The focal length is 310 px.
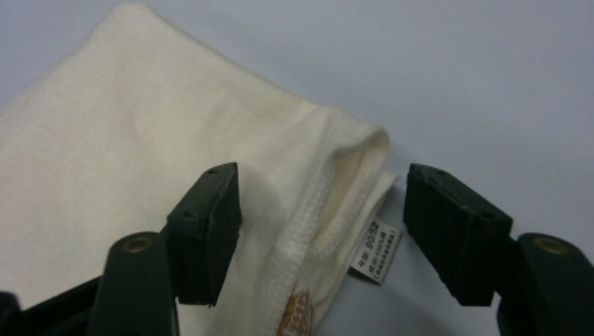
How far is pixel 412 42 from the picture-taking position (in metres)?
0.132

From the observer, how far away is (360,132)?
87 millimetres

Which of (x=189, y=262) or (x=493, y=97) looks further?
(x=493, y=97)

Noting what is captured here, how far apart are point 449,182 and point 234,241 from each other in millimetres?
59

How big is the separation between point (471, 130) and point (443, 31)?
0.048m

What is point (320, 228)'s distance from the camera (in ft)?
0.306

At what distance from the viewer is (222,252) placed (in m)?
0.073

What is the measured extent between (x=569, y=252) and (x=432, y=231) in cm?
2.6

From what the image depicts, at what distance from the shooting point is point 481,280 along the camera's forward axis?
0.215 feet

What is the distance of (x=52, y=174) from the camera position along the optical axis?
0.119m

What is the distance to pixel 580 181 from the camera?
0.109 meters

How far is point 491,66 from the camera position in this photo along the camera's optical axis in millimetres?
126

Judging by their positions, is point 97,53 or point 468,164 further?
point 97,53

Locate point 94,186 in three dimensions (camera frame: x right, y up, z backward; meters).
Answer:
(-0.078, -0.007, -0.116)

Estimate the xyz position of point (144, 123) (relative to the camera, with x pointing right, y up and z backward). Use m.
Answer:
(-0.062, 0.018, -0.125)

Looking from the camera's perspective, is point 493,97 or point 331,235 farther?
point 493,97

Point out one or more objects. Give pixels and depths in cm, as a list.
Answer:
- small white care label [374, 252]: 10.2 cm
